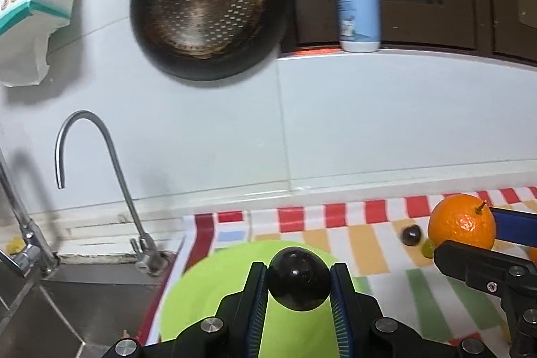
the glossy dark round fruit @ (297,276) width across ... 2.7 cm
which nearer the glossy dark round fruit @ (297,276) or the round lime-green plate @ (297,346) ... the glossy dark round fruit
